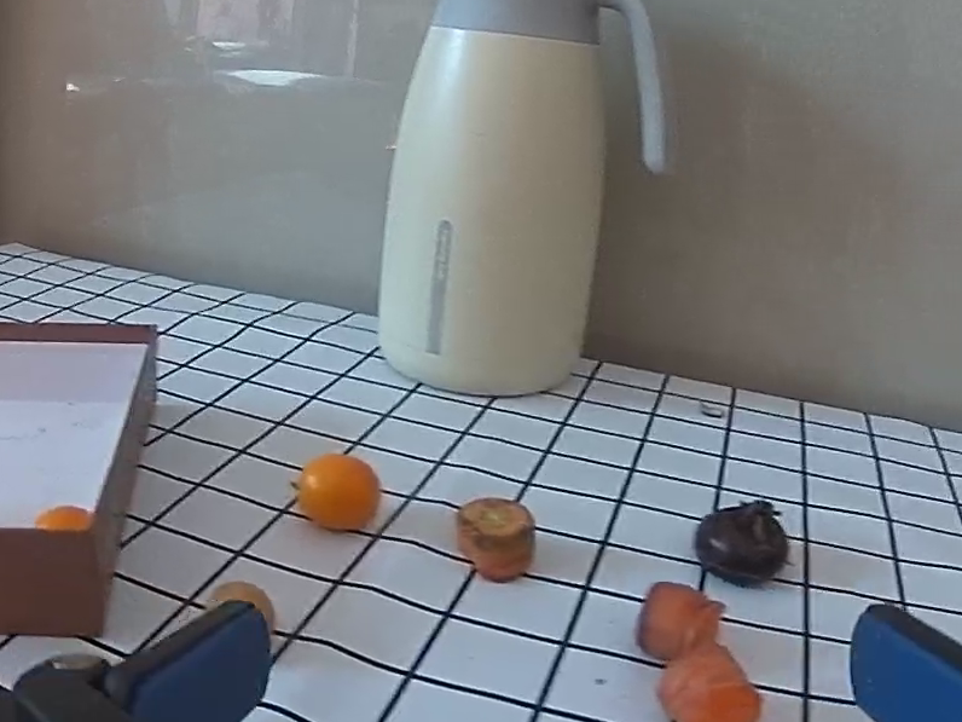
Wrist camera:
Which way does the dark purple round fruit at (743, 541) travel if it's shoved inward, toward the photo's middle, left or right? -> left
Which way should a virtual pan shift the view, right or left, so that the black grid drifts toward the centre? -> right
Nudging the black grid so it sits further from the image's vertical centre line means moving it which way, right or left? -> right
